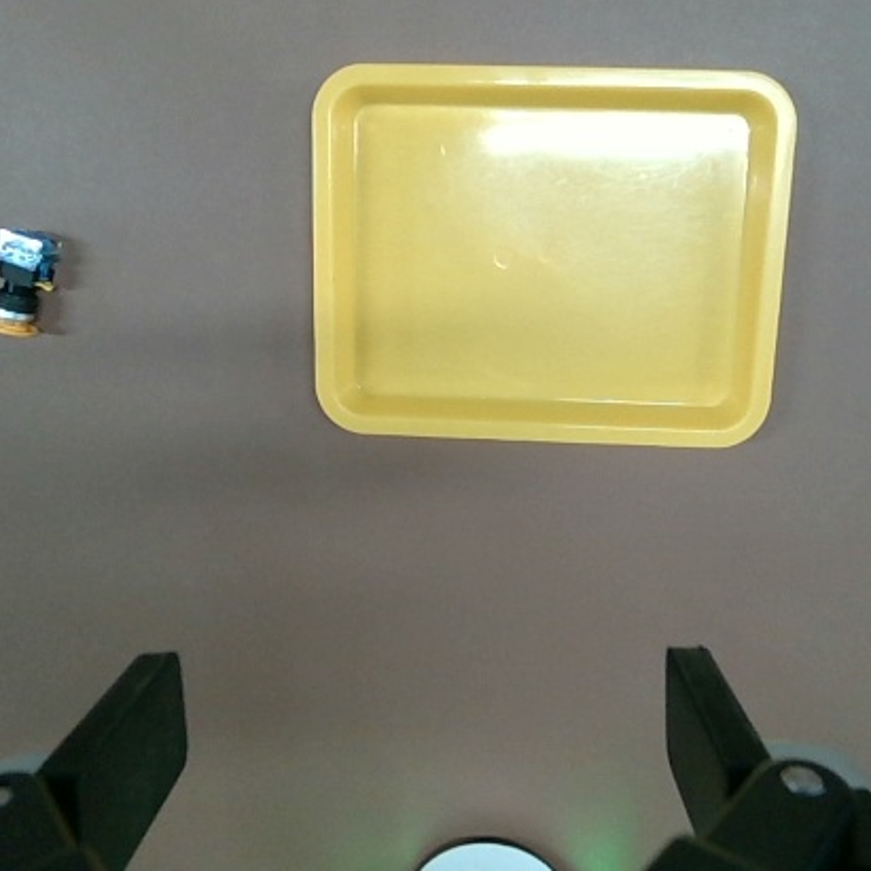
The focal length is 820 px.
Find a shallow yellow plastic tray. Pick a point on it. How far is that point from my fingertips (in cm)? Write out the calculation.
Where the fingertips would meet: at (425, 664), depth: about 16.4 cm
Shallow yellow plastic tray: at (552, 244), depth: about 60.3 cm
Ahead = object depth - fingertip depth = 60.3 - 16.4 = 43.9 cm
Right of the fingertips: about 6.4 cm
Down from the fingertips: about -14.9 cm
Straight-line distance = sqrt(ahead^2 + right^2 + down^2) = sqrt(43.9^2 + 6.4^2 + (-14.9)^2) = 46.8 cm
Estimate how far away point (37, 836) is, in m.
0.10
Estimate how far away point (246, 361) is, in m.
0.64
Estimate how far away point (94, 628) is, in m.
0.69
